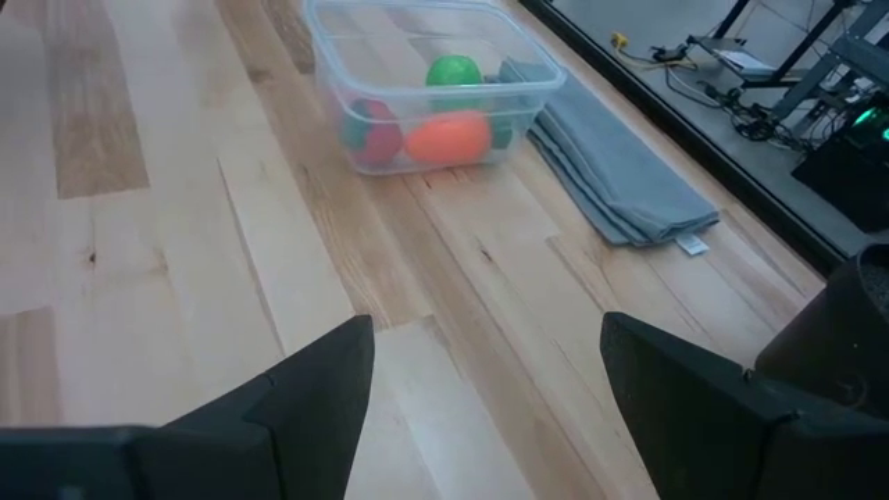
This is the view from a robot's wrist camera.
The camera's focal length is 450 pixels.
Q: how far are the fingertips from the cloth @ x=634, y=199? (in mm)
319 mm.
What is the projected distance from the fingertips to the red dimpled toy fruit @ x=371, y=138 along the approach direction? (in mm)
218 mm.
What's the sideways correction so the jaws line up with the red dimpled toy fruit @ x=371, y=138? (in mm)
Left: 61 mm.
